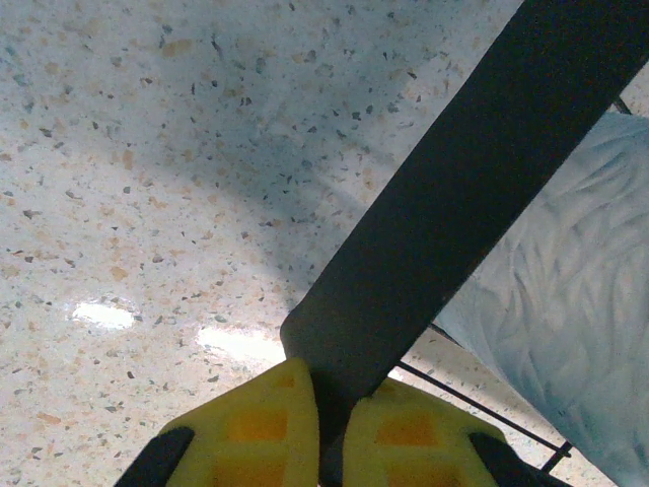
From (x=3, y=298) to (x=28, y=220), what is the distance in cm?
2.7

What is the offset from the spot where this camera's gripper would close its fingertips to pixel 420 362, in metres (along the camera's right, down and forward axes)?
(0.040, 0.017, 0.076)

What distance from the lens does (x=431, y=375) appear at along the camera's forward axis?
0.174 m

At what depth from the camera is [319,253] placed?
138 mm

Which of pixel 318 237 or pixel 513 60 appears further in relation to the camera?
pixel 318 237

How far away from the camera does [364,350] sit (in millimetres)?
84

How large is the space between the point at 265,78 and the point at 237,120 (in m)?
0.014

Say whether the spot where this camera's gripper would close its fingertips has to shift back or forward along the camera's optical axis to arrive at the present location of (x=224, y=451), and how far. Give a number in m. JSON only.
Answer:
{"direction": "back", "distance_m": 0.035}

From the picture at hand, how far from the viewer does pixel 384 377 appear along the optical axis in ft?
0.252

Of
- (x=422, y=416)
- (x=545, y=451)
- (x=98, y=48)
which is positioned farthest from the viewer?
(x=545, y=451)

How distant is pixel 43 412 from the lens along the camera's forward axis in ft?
0.442

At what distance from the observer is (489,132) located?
0.274ft

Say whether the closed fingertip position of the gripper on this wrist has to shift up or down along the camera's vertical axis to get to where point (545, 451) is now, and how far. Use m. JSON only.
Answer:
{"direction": "down", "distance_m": 0.083}

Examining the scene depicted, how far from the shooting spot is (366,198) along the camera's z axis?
5.31 inches

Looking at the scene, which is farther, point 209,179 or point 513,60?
point 209,179

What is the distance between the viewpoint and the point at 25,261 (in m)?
0.115

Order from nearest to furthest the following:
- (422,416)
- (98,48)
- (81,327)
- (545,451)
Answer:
1. (422,416)
2. (98,48)
3. (81,327)
4. (545,451)

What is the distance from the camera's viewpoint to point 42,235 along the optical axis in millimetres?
114

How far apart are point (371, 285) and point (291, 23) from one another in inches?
2.99

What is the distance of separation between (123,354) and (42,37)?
97mm

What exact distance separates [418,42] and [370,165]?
40 millimetres

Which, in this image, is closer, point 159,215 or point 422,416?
point 422,416

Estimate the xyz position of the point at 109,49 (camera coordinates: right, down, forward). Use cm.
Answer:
(-5.6, -5.0, 10.1)

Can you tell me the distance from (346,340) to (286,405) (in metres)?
0.024

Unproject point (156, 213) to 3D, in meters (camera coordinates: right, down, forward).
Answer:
(-0.051, -0.009, 0.120)

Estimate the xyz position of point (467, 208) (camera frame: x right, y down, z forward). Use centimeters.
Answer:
(2.9, -0.7, 7.9)

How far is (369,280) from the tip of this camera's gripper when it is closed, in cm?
2.7
